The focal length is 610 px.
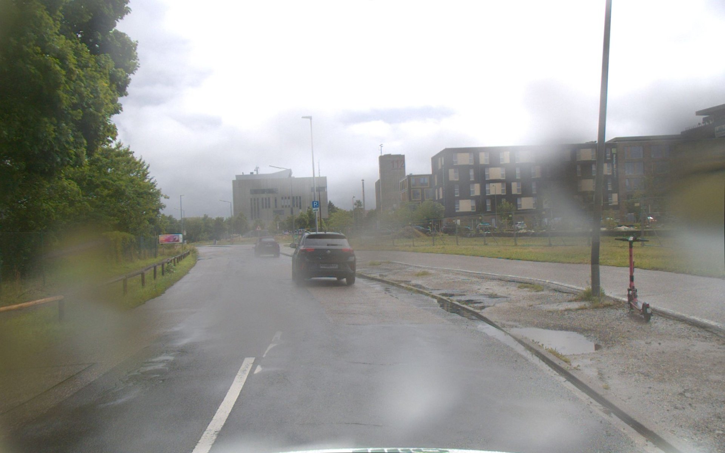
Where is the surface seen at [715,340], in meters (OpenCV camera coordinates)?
(4.38, 1.41, 7.69)

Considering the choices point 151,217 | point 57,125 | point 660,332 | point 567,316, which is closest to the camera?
point 660,332

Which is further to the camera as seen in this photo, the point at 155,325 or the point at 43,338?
the point at 155,325

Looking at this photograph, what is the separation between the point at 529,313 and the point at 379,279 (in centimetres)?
965

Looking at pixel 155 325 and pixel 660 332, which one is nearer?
pixel 660 332

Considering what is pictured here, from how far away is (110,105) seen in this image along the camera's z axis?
1584cm

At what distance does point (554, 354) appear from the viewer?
7386 millimetres

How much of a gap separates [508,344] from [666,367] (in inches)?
89.6

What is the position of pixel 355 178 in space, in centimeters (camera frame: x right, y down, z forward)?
(-85, -272, 3940)

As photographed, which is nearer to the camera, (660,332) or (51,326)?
(660,332)

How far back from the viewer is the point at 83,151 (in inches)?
586

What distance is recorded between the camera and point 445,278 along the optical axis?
62.7 ft

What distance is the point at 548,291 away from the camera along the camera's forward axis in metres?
13.9

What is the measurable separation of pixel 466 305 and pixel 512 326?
295cm

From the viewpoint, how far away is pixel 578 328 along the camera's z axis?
9.17 metres

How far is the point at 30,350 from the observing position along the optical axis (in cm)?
877

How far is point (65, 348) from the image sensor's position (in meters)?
9.30

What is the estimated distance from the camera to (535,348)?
7861 mm

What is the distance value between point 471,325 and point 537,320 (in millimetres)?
1094

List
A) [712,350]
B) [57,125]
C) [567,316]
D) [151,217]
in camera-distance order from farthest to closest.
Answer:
[151,217]
[57,125]
[567,316]
[712,350]

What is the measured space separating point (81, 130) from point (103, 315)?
5.70m

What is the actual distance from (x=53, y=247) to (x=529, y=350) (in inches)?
949

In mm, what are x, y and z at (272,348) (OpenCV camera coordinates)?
(-1241, 1551, 7852)
